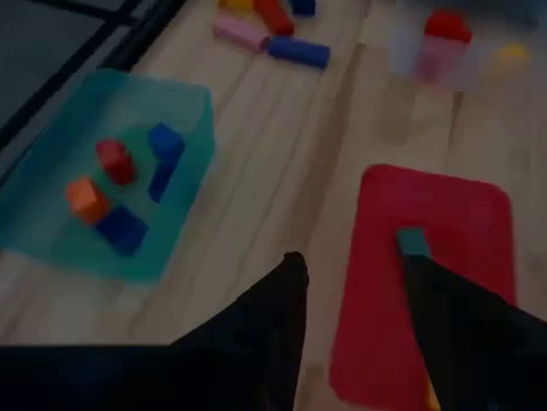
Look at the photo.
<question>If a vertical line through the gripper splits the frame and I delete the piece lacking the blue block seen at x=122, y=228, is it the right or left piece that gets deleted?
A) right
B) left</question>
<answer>A)</answer>
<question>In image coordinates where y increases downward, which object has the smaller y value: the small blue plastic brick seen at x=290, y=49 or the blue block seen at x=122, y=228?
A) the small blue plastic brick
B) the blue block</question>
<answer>A)</answer>
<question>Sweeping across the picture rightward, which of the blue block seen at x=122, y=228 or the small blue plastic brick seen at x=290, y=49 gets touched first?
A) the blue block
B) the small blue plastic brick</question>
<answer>A)</answer>
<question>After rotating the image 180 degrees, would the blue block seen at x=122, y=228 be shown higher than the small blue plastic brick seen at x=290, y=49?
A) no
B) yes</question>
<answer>B)</answer>
